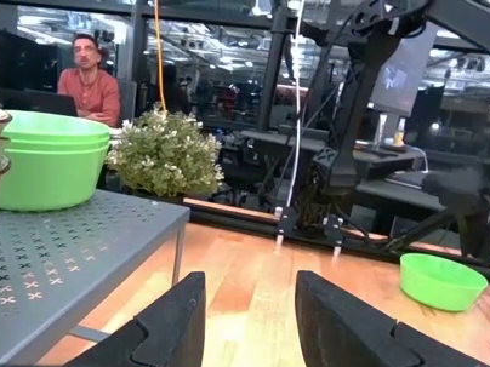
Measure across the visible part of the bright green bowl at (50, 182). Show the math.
Real span ≈ 4.4 cm
Edge pixels: (50, 152), (54, 209)
Span in pixels = √((54 - 50)² + (209 - 152)²) = 57 px
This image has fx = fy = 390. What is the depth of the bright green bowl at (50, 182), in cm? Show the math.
Depth = focal length × real span / span in pixels = 390 × 4.4 / 57 = 30.1 cm
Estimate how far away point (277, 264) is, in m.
0.64
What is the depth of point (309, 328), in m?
0.09
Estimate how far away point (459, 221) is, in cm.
50.2
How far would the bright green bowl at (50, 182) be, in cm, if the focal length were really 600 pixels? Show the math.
Depth = focal length × real span / span in pixels = 600 × 4.4 / 57 = 46.3 cm
